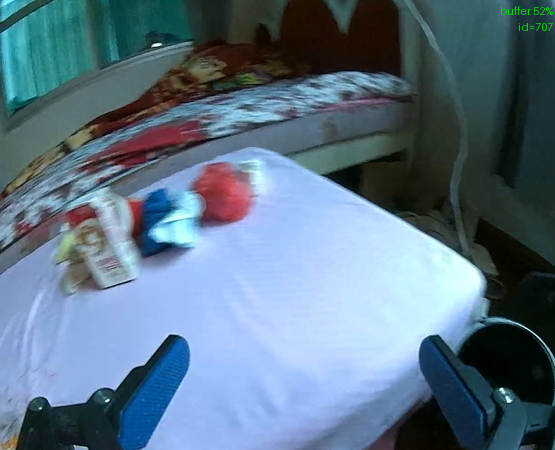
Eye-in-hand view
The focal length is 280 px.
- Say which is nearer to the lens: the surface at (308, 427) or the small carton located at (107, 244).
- the surface at (308, 427)
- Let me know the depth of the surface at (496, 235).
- 78.7 cm
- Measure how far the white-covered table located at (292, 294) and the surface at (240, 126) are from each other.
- 51.0 cm
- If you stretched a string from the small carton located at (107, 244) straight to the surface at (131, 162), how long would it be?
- 36.8 cm
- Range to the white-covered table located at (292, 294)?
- 23.4 cm
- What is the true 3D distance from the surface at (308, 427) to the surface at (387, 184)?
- 104.3 cm
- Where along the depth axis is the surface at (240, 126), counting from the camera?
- 63.3 cm
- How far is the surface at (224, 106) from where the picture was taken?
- 68.9 cm
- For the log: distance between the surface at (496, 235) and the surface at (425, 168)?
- 40.5 cm
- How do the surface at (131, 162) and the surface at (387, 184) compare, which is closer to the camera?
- the surface at (131, 162)
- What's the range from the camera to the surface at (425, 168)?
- 101.5 cm
